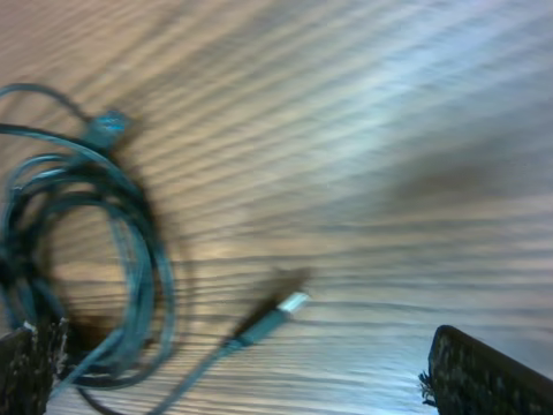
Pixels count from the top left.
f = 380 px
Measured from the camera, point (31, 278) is 0.24 m away.
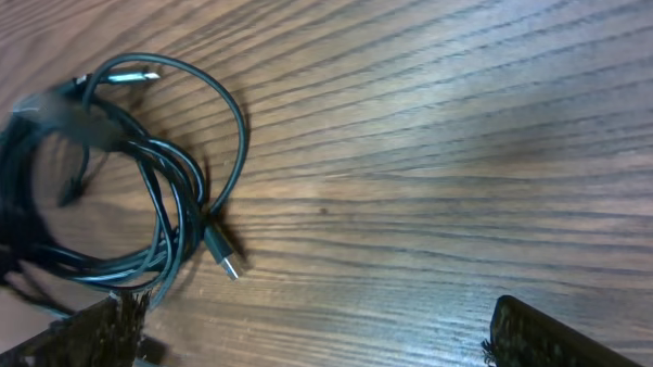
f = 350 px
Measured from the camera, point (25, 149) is 0.24 m away.
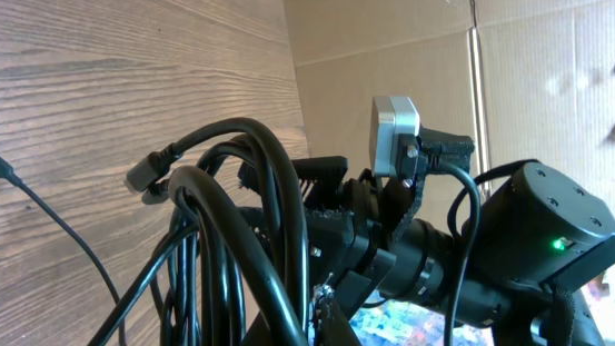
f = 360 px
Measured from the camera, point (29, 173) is 0.31 m away.
